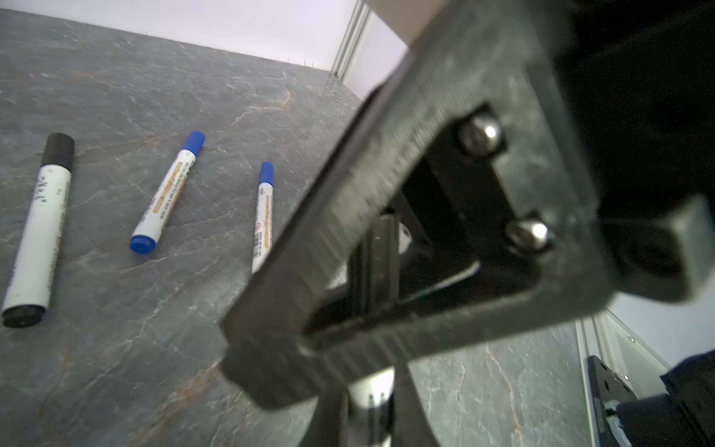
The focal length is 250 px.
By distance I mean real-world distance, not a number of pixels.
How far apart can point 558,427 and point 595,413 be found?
0.083 meters

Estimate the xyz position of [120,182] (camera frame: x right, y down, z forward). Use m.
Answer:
(-0.189, -0.028, 0.197)

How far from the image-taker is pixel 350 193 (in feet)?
0.152

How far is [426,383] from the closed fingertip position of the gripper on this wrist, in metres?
0.155

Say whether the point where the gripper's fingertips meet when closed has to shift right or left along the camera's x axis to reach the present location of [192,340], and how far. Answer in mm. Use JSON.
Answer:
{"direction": "left", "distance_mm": 105}

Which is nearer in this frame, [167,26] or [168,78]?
[168,78]

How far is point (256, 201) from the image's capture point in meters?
0.252

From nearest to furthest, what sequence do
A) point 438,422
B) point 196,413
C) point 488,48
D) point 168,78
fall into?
point 488,48 < point 196,413 < point 438,422 < point 168,78

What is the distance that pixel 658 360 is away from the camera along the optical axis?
481mm

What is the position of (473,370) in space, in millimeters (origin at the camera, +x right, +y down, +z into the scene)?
(110, 139, 249)

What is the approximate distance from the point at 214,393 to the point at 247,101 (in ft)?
1.112

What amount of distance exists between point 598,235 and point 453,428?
0.217m

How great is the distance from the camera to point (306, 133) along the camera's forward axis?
382 millimetres

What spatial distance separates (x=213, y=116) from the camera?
0.302 m

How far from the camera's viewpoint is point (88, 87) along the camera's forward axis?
0.240 meters

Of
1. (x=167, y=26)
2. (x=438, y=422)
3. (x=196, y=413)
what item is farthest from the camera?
(x=167, y=26)

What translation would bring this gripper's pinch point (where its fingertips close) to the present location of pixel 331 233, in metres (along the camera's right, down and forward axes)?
(-0.005, -0.049, -0.047)

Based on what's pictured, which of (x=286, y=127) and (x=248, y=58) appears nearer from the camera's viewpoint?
(x=286, y=127)

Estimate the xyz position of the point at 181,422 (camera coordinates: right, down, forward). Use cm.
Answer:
(-9.6, 10.0, 13.2)

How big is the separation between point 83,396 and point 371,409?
0.153 m

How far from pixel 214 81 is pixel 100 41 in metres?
0.114

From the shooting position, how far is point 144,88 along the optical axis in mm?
276

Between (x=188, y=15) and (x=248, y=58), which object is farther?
(x=248, y=58)

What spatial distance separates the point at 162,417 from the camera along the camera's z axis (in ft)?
0.427

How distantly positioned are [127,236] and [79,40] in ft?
0.854

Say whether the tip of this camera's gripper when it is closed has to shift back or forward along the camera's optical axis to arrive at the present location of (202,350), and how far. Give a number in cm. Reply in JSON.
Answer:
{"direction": "forward", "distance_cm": 6.1}

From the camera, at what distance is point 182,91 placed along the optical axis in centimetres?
30.3
